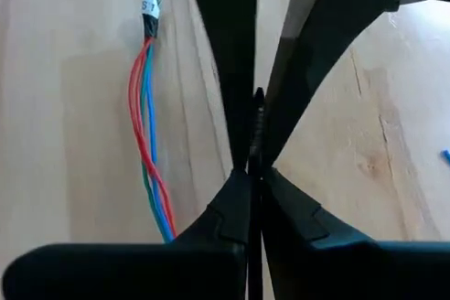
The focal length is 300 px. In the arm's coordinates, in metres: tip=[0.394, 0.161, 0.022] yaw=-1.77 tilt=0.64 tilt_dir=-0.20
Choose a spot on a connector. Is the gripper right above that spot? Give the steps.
Connector: at (152, 0)
Going straight down, the gripper lands at: (254, 196)
Error right in the image ≈ -0.061 m
Error up in the image ≈ 0.116 m
Image right, in the arm's axes = (cos(yaw), sin(yaw)) = (cos(-1.77), sin(-1.77)) = (-0.198, -0.980)
Image up, in the arm's axes = (-sin(yaw), cos(yaw)) = (0.980, -0.198)
Move = error right * image right + error up * image up = -0.061 * (-0.198, -0.980) + 0.116 * (0.980, -0.198) = (0.126, 0.037) m
New position = tip + move = (0.394, 0.161) + (0.126, 0.037) = (0.520, 0.198) m
Distance to move = sqrt(0.126^2 + 0.037^2) = 0.131 m
Lined up (within 0.02 m)? 0.131 >= 0.02, so no
